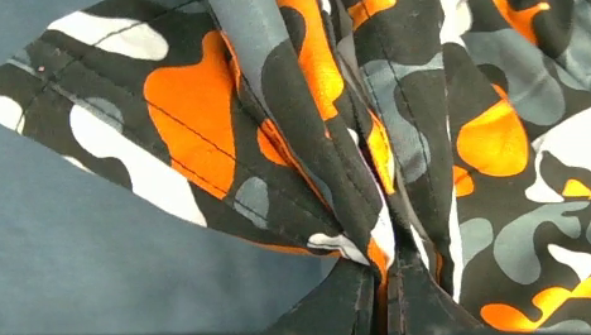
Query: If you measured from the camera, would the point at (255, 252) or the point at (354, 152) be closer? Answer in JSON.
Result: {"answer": "point at (354, 152)"}
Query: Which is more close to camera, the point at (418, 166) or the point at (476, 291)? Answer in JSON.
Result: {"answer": "point at (418, 166)"}
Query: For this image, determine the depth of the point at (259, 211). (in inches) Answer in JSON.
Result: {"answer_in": 5}
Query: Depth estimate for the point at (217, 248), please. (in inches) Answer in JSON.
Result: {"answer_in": 10}
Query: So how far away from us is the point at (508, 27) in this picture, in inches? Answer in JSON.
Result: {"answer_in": 7}
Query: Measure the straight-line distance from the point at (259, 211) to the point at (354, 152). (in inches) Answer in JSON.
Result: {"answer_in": 1}
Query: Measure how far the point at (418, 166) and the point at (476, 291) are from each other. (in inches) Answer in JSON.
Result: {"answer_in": 3}
